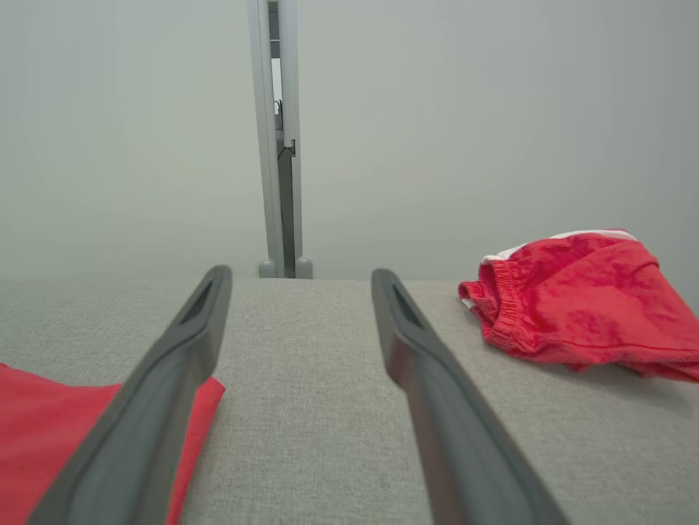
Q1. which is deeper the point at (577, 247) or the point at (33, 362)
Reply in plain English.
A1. Of the point at (577, 247) and the point at (33, 362), the one farther from the camera is the point at (577, 247).

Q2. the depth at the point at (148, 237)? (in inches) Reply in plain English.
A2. The distance from the camera to the point at (148, 237) is 29.8 in.

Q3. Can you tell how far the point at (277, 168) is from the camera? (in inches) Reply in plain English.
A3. Judging by eye, the point at (277, 168) is 28.8 in from the camera.

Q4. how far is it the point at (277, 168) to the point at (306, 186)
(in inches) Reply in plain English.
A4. The actual distance between the point at (277, 168) and the point at (306, 186) is close to 2.7 in.

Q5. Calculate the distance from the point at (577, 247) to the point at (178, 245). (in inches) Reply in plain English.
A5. Measured point to point, the point at (577, 247) and the point at (178, 245) are 28.7 in apart.

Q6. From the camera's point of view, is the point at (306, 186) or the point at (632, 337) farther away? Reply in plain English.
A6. Between the point at (632, 337) and the point at (306, 186), the more distant from the lens is the point at (306, 186).

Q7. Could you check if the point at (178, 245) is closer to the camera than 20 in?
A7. Nope.

